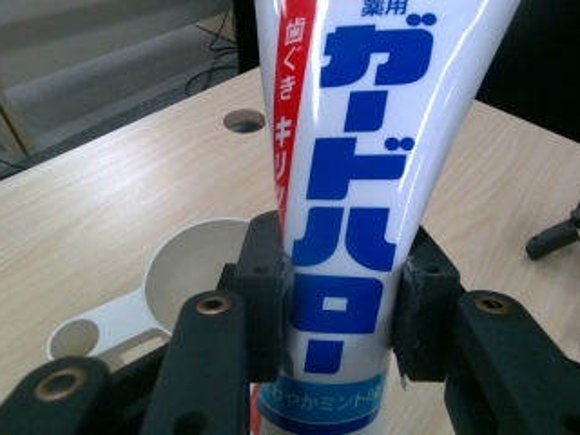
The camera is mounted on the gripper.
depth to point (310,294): 8.5 centimetres
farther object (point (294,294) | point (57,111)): Point (57,111)
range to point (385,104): 7.6 centimetres
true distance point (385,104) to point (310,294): 4.2 centimetres
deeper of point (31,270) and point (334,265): Point (31,270)
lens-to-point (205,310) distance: 7.0 centimetres
